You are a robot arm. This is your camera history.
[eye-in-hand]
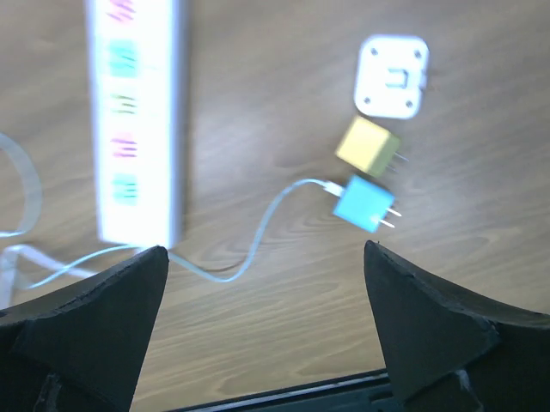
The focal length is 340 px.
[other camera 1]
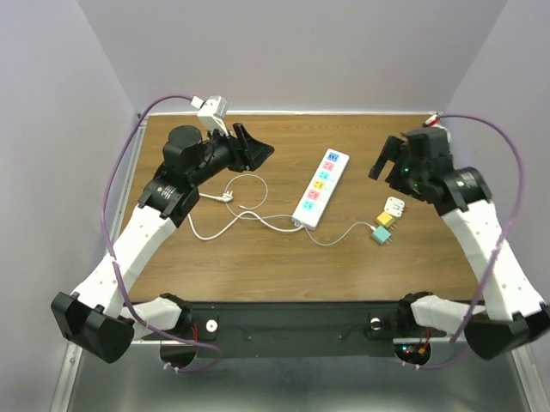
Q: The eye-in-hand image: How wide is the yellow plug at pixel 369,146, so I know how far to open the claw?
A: 4.9 cm.
